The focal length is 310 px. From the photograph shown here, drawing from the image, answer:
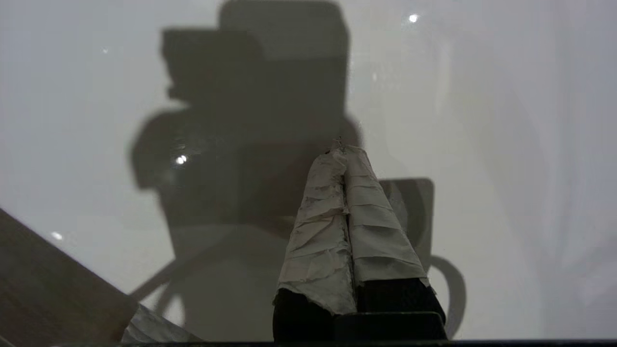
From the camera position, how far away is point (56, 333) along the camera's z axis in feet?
1.42

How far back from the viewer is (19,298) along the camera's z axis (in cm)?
41.5

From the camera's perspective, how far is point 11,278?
0.42m

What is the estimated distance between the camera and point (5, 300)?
15.76 inches
